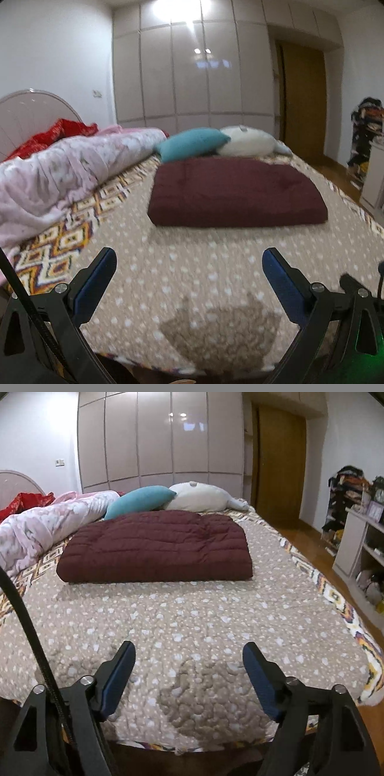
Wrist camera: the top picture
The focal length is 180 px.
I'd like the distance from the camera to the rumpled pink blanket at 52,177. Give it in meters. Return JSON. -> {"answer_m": 0.55}
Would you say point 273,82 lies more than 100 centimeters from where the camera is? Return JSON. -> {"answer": true}
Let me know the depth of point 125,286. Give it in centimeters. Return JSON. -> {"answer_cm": 30}
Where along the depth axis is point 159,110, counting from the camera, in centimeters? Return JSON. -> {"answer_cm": 220}
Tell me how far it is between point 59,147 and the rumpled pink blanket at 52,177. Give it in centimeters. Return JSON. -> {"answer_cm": 17}
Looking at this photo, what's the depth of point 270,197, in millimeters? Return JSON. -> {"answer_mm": 466}
